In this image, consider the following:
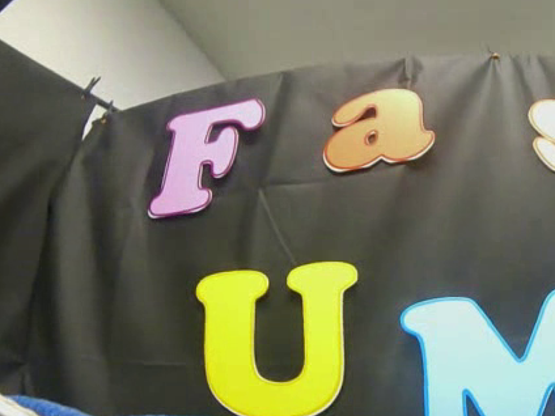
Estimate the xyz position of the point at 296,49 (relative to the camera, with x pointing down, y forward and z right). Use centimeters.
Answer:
(-121.2, 269.2, 1.6)

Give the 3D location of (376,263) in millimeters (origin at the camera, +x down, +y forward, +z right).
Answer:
(126, 812, 197)

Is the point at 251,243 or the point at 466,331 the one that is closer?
the point at 466,331

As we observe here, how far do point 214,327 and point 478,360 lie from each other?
562 millimetres

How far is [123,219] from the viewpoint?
112.5 cm

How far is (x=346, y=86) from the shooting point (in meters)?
1.076

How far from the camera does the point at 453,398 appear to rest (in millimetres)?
541

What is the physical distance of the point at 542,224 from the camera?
2.242 ft

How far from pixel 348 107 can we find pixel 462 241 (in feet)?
1.595

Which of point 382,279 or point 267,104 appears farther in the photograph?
point 267,104

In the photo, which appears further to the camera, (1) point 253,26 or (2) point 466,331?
(1) point 253,26

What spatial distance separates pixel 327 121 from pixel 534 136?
494 millimetres

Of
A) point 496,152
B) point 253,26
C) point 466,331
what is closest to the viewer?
point 466,331

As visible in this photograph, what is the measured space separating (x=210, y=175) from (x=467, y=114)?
654mm

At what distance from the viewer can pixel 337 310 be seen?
0.779m

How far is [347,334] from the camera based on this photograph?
0.753 meters

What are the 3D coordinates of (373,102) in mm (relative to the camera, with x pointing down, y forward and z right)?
(-303, 1013, 216)

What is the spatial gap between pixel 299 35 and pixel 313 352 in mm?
2390

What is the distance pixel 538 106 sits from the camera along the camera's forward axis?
845 mm

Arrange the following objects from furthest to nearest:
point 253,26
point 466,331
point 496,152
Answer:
point 253,26
point 496,152
point 466,331

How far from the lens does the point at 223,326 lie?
0.877 meters

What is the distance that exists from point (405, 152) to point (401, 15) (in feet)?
5.948

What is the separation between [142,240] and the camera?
42.47 inches
